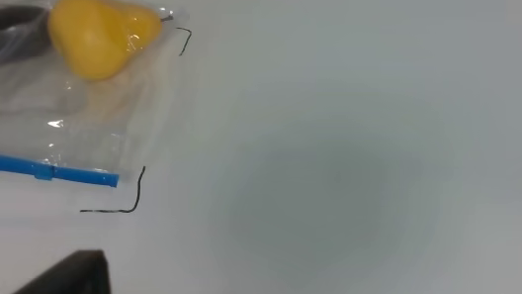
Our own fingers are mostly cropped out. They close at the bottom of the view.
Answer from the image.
(1) Which is closest to the pincers, the blue zipper strip or the yellow pear?
(A) the blue zipper strip
(B) the yellow pear
Solution: A
